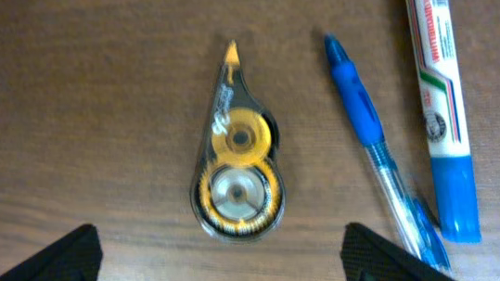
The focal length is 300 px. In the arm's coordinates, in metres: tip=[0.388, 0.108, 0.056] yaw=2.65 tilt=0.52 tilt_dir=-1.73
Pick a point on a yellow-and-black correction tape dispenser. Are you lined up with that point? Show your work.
Yellow-and-black correction tape dispenser: pixel (237, 186)
Spot straight below the gripper: (243, 204)
Error right in the picture ≈ -0.002 m
Error up in the picture ≈ 0.009 m
Picture right, in the arm's axes = (cos(yaw), sin(yaw)) = (cos(2.65), sin(2.65)) = (-0.882, 0.472)
Picture up, in the arm's axes = (-sin(yaw), cos(yaw)) = (-0.472, -0.882)
Move = error right * picture right + error up * picture up = -0.002 * (-0.882, 0.472) + 0.009 * (-0.472, -0.882) = (-0.002, -0.009) m
Goal = tip + move = (0.388, 0.108) + (-0.002, -0.009) = (0.386, 0.099) m
Length of the move = sqrt((-0.002)^2 + (-0.009)^2) = 0.009 m
Lined up (within 0.02 m)? 0.009 < 0.02, so yes
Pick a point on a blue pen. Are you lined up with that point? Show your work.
Blue pen: pixel (423, 244)
Spot straight below the gripper: (243, 204)
Error right in the picture ≈ 0.083 m
Error up in the picture ≈ -0.016 m
Picture right, in the arm's axes = (cos(yaw), sin(yaw)) = (cos(2.65), sin(2.65)) = (-0.882, 0.472)
Picture up, in the arm's axes = (-sin(yaw), cos(yaw)) = (-0.472, -0.882)
Move = error right * picture right + error up * picture up = 0.083 * (-0.882, 0.472) + (-0.016) * (-0.472, -0.882) = (-0.066, 0.053) m
Goal = tip + move = (0.388, 0.108) + (-0.066, 0.053) = (0.322, 0.161) m
Length of the move = sqrt((-0.066)^2 + 0.053^2) = 0.085 m
Lined up (within 0.02 m)? 0.085 >= 0.02, so no
